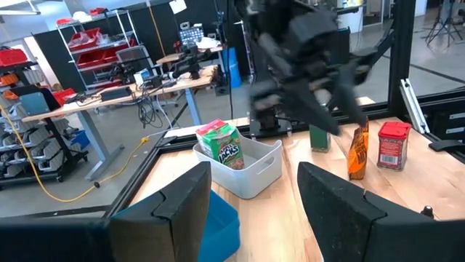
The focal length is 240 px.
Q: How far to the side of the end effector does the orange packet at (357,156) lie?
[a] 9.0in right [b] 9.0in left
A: [a] 9.0in right
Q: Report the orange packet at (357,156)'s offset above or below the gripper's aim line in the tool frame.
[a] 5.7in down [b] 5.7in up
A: [a] 5.7in down
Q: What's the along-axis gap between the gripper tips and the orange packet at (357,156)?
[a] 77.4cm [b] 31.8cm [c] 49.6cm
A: [b] 31.8cm
